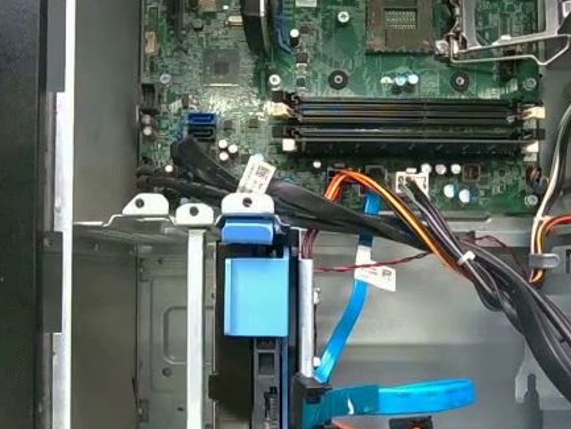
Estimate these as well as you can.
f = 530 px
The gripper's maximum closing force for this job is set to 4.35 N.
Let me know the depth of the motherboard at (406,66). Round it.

0.33 m

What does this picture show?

It shows the inside of an open computer case, with a green circuit board, memory slots, bundled cables and a bracket with blue plastic parts.

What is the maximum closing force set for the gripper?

The maximum closing force is set to 4.35 N.

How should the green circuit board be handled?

Hold it by its edges and avoid touching the components or contacts.

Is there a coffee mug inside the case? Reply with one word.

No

